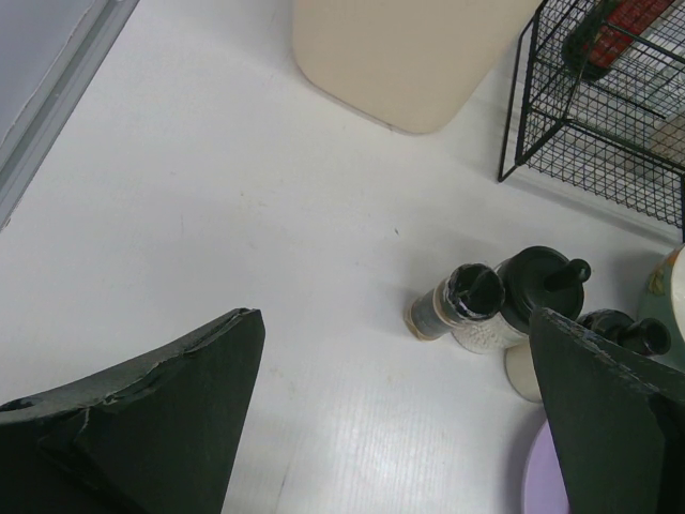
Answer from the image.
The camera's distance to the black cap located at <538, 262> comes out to 32.3 centimeters.
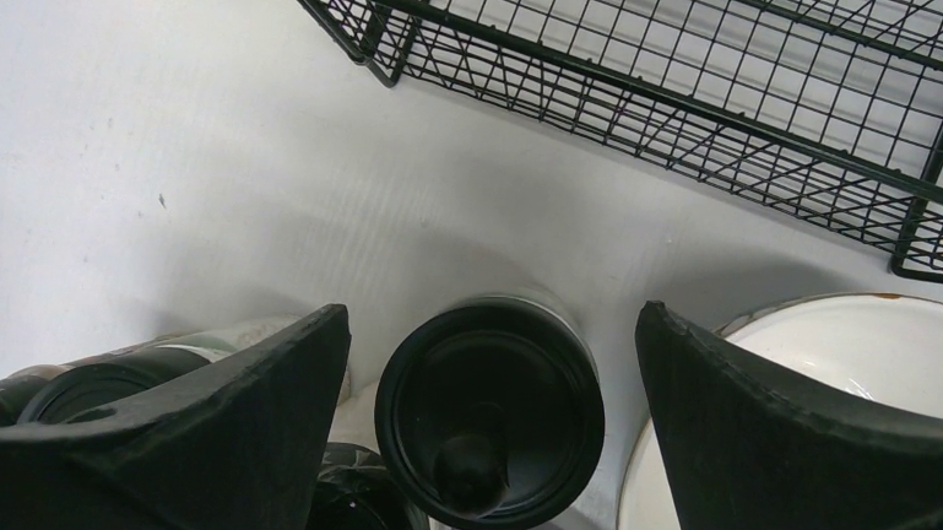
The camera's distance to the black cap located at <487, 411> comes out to 14.0 centimeters.
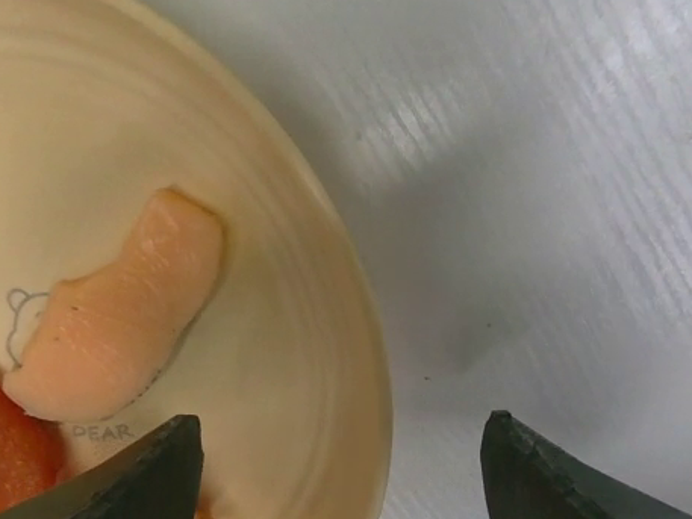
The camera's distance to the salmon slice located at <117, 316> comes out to 16.1 centimeters.
